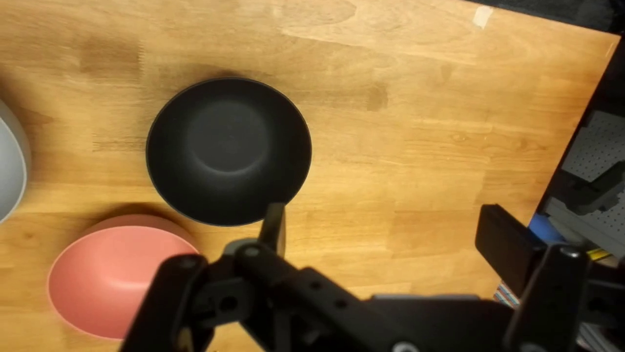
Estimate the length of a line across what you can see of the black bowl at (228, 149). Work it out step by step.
True size ≈ 17.0 cm
Edge pixels: (146, 151), (311, 151)
Size in pixels = 311 − 146 = 165 px
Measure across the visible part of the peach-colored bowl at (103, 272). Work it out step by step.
True size ≈ 16.1 cm
Edge pixels: (67, 323), (159, 218)
Size in pixels = √((159 − 67)² + (323 − 218)²) = 140 px
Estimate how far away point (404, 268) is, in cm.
62.6
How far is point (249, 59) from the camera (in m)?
0.401
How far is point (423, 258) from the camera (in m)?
0.629
